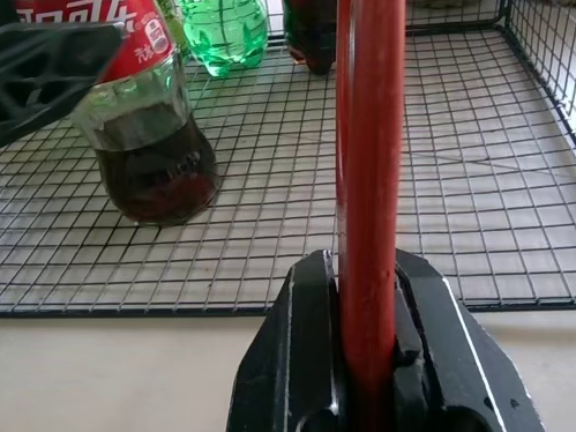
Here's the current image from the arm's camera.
Input: I'm wondering how far the spot at pixel (83, 8) is from the spot at pixel (227, 251). (Unit: m)
Output: 0.112
Input: I'm wondering how far the spot at pixel (92, 9) is from the spot at pixel (206, 174). (Unit: m)
Output: 0.084
Input: I'm wondering how far the spot at pixel (500, 76) is from the spot at pixel (154, 388). (Unit: m)
Output: 0.264
Input: Depth of the spot at pixel (500, 76) minus depth of the spot at pixel (155, 252) (m)?
Output: 0.064
Input: I'd like the distance from the camera to the spot at pixel (154, 388). (Unit: m)
Output: 0.166
Input: Depth reading at the spot at pixel (92, 9) (m)?
Output: 0.166
